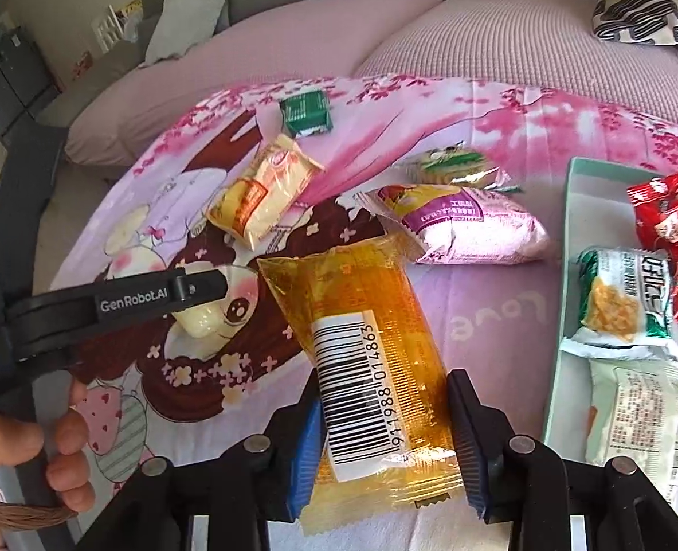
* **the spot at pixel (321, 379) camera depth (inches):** 4.1
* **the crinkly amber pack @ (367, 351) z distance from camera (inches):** 4.2
